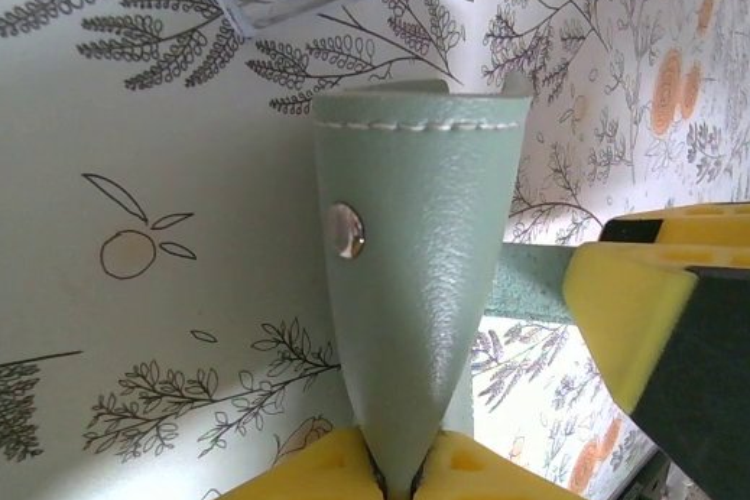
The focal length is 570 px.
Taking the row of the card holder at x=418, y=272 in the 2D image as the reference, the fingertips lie below it.
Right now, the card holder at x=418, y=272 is 0.042 meters from the gripper tips.
